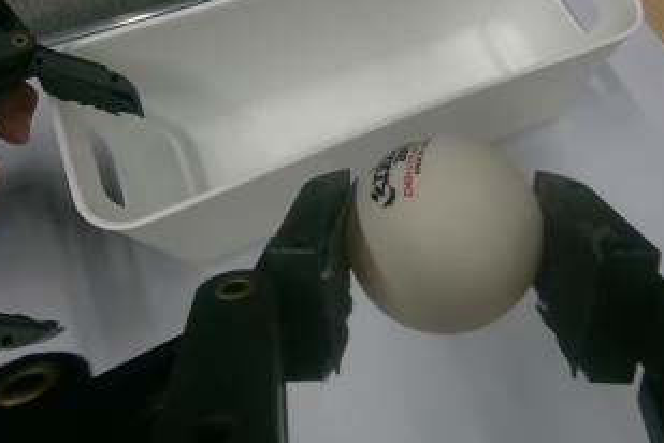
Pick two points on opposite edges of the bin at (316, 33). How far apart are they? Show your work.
Physical size ~ 27.6 cm
Edge pixels: (66, 167), (641, 7)
Apparent size = sqrt((641 - 66)**2 + (167 - 7)**2) = 597 px
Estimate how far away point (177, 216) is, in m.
0.189
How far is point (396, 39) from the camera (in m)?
0.312
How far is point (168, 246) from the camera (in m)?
0.216
